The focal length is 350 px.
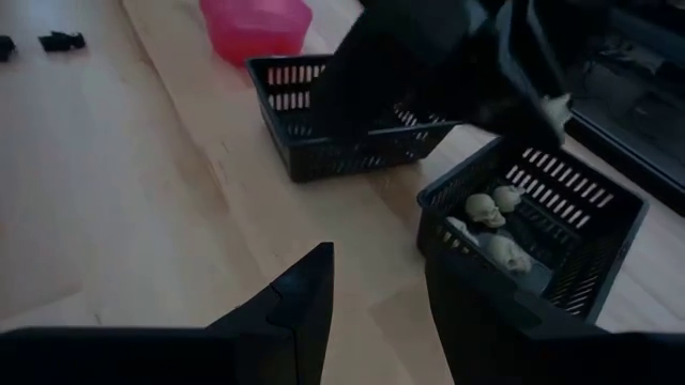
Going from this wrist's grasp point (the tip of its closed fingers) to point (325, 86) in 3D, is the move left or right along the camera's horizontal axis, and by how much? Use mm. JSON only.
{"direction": "left", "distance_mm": 18}

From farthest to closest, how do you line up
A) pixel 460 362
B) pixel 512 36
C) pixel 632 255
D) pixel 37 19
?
pixel 37 19 → pixel 632 255 → pixel 512 36 → pixel 460 362

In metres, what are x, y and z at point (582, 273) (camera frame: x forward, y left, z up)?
(0.230, -0.157, -0.053)

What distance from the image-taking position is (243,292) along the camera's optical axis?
20.7 cm

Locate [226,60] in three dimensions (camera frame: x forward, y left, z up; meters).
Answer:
(0.368, 0.127, 0.141)

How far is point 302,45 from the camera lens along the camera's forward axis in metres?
0.39

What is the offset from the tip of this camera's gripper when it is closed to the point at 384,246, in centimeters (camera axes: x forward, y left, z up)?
(14.1, -1.7, -1.9)

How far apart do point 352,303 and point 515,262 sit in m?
0.12

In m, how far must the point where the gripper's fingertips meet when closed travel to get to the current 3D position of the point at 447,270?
0.03

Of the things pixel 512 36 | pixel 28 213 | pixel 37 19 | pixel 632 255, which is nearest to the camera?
pixel 512 36

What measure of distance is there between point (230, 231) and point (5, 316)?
11.7 cm

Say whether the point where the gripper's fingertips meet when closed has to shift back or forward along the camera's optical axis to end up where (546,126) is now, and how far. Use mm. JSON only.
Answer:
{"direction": "forward", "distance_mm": 61}

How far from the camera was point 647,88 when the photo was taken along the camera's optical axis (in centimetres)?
226.8

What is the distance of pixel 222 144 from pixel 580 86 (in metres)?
2.58

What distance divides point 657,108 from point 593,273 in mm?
2919

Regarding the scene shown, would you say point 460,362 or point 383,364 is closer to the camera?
point 460,362

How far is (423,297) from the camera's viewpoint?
0.747ft

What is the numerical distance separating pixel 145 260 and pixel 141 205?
1.71 inches

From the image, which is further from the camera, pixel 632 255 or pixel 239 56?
pixel 239 56

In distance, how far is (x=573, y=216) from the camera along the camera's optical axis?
0.942 feet

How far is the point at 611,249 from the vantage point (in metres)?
0.23

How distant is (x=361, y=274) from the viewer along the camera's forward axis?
231mm

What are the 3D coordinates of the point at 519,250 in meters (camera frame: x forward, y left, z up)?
(0.247, -0.124, -0.041)

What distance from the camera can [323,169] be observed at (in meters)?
0.27

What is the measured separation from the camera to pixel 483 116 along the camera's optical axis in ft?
0.57

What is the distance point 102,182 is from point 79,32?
219 millimetres

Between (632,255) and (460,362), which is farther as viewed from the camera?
(632,255)
